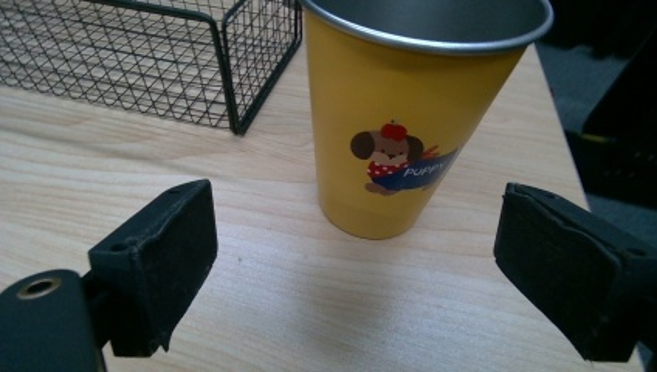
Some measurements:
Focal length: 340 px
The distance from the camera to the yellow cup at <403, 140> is 11.7 cm.
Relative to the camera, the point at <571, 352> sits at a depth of 14.9 cm.
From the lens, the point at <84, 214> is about 17.8 cm away.
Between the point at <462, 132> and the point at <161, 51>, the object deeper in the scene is the point at <161, 51>.
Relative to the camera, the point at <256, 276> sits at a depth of 16.2 cm.
